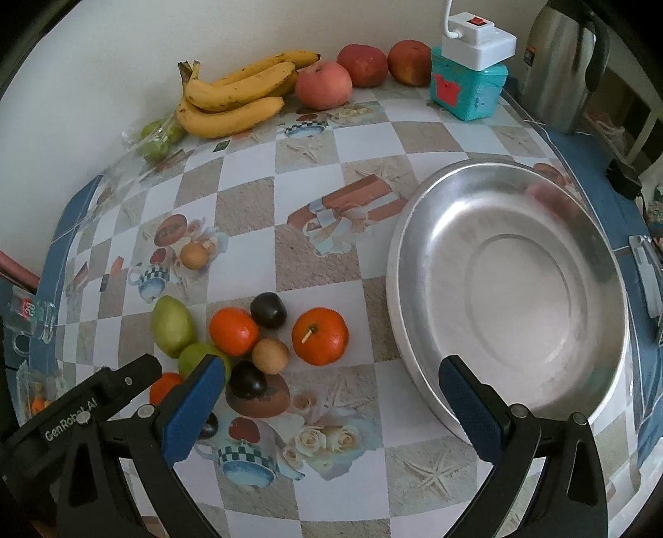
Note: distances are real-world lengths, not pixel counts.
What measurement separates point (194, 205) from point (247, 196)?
0.07 m

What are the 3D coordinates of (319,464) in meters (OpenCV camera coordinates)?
(-0.008, 0.123, 0.142)

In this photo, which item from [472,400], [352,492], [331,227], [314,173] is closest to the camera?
[472,400]

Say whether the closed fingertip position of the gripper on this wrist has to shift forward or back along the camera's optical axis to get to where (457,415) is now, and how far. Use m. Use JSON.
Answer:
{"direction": "back", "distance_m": 0.046}

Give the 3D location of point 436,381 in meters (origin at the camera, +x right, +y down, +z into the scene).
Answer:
(0.062, 0.057, 0.132)

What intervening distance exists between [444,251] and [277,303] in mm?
128

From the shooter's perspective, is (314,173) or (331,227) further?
(314,173)

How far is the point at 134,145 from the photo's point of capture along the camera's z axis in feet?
0.83

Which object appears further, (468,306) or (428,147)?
(428,147)

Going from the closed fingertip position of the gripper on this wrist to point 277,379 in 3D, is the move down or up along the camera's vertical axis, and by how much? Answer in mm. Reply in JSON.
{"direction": "down", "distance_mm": 31}

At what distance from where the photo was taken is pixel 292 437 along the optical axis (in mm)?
151

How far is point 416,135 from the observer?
225 mm

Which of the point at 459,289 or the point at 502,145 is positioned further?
the point at 502,145

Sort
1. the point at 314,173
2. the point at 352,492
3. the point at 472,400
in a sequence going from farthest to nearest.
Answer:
the point at 314,173
the point at 352,492
the point at 472,400

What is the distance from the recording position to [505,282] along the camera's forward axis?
16.4 cm

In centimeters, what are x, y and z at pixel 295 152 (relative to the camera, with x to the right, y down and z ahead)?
(-3.7, -13.8, 23.9)

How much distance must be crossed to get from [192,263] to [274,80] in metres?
0.24

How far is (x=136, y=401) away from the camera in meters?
0.18

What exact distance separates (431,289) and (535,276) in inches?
3.90

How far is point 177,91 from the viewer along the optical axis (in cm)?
28.9

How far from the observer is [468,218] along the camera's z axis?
7.21 inches

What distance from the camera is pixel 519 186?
0.555 ft

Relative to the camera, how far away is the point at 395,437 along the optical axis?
142mm

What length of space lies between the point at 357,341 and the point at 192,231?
0.19 meters

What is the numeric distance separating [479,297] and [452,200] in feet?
0.26

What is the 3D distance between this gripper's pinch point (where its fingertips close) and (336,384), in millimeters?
44

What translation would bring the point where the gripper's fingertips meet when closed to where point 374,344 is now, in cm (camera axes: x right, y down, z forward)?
(2.9, 0.4, 3.8)
